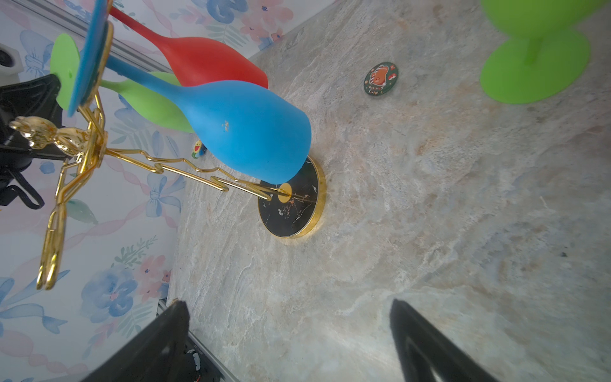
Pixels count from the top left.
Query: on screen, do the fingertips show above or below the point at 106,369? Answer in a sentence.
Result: In the picture, the fingertips are above the point at 106,369.
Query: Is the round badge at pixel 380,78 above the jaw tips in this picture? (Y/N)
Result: Y.
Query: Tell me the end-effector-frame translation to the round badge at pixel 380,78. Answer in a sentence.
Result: The TCP reaches the round badge at pixel 380,78 after a tool-frame translation of 0.141 m to the right, 0.085 m up and 0.293 m forward.
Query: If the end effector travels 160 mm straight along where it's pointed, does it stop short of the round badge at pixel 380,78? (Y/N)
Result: Y
